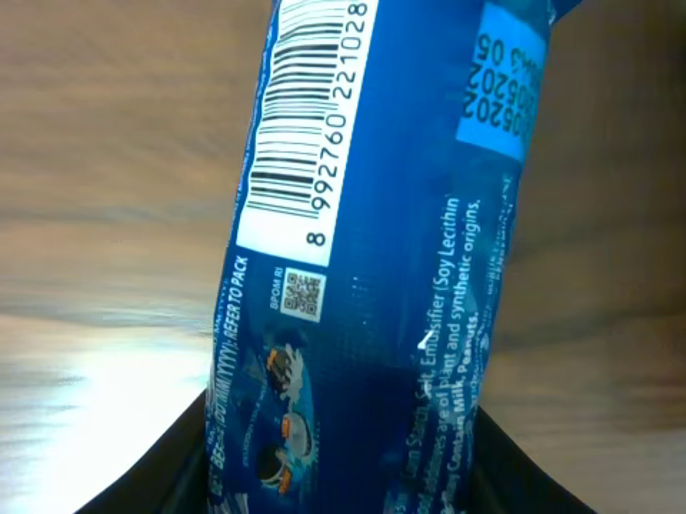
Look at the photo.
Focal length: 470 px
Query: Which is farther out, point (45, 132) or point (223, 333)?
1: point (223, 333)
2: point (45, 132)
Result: 2: point (45, 132)
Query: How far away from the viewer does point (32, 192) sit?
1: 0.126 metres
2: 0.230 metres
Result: 1: 0.126 metres
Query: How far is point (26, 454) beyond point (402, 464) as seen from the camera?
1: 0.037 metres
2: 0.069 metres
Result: 2: 0.069 metres
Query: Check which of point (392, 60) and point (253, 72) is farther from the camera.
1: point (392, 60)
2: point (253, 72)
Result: 2: point (253, 72)
